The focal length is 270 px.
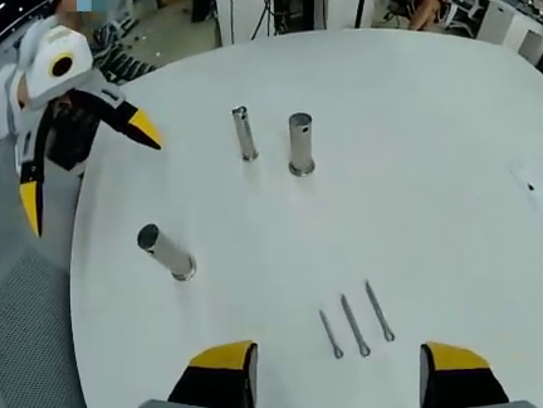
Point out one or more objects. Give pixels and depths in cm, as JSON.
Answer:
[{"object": "cotter pins", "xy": [353, 323], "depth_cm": 18.2}, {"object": "metal pins", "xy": [299, 142], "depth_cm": 22.9}, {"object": "lone pin", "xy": [166, 253], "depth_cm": 18.2}]

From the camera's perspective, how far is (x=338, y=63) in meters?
0.387

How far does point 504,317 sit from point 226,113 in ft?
1.286

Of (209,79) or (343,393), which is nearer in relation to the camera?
(343,393)

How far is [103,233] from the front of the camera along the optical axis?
26.1 cm

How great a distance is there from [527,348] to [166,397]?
0.333 metres

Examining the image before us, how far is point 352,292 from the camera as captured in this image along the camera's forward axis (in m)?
0.196

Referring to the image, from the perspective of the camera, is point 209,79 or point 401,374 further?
point 209,79

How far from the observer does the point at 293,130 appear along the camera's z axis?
220mm

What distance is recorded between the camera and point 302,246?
224mm

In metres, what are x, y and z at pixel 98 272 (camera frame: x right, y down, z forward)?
(-0.191, 0.066, 0.236)

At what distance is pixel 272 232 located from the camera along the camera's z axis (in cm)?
23.5

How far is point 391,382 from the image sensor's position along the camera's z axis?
15.2 cm

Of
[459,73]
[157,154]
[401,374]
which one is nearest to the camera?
[401,374]

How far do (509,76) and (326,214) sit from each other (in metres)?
0.620

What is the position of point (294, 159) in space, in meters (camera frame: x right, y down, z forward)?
(0.021, -0.043, 0.251)

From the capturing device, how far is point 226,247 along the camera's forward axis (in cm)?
23.2

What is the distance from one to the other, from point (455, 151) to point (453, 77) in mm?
222
